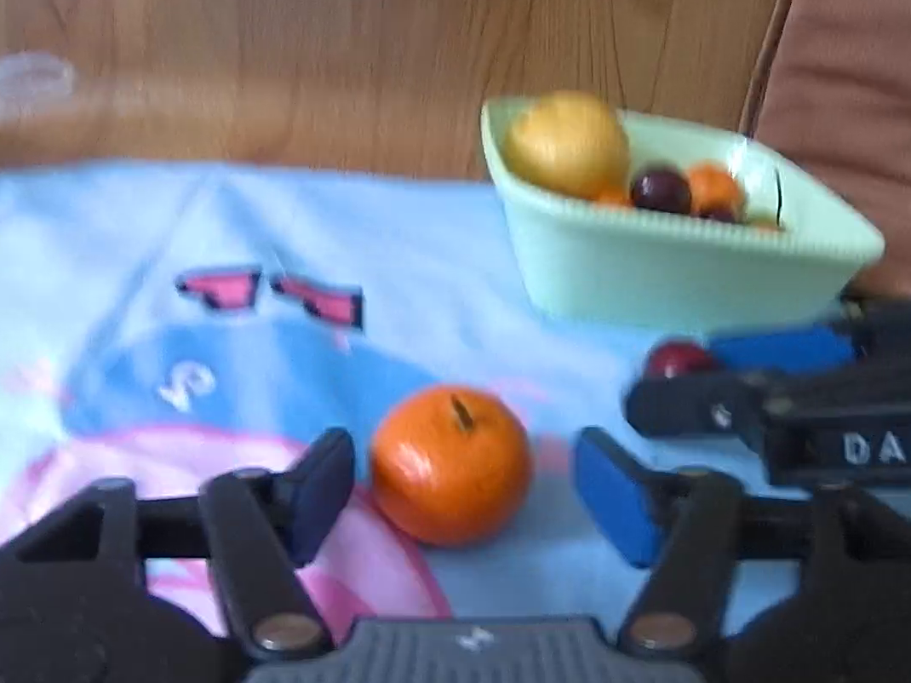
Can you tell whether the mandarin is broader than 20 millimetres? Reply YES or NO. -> YES.
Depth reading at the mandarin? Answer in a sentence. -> The camera is separated from the mandarin by 144 millimetres.
